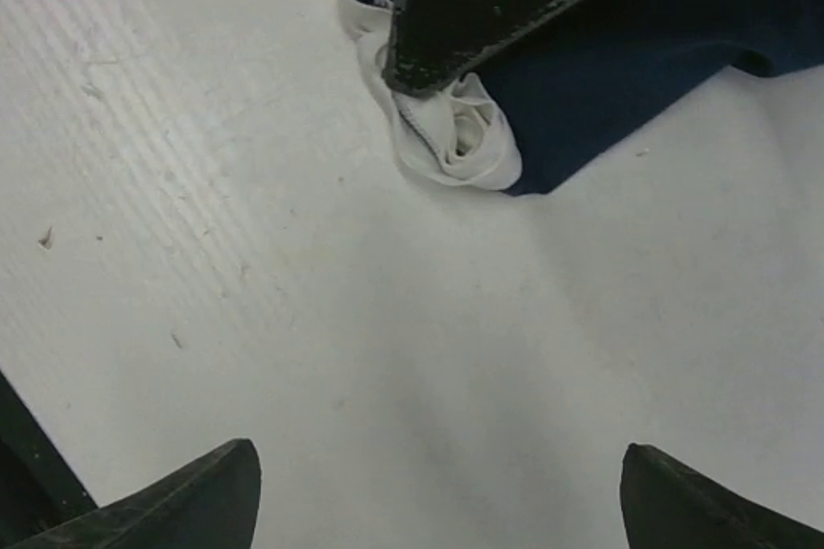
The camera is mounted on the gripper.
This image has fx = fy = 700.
Given the gripper's current pointing direction, how far ahead of the fingertips is the navy fabric at [630, 52]? No need to be exact. Answer: 11 cm
How far should the hand move laterally to line up with the navy fabric at [630, 52]? No need to be exact. Answer: Right by 5 cm
